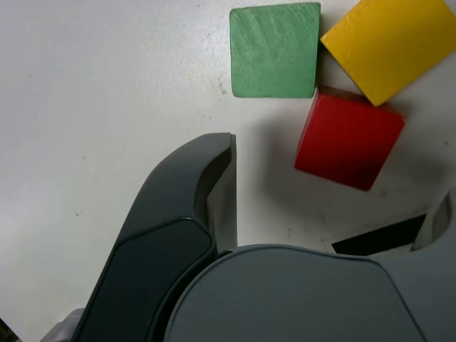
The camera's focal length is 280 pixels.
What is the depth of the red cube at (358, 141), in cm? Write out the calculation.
Actual size ≈ 4.0 cm
Endpoints: (305, 124), (390, 152)
Size in pixels = √((390 − 305)² + (152 − 124)²) = 89 px
Depth = focal length × actual size / size in pixels = 280 × 4.0 / 89 = 12.6 cm
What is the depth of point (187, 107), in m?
0.190
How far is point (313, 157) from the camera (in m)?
0.138
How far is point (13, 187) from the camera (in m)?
0.280
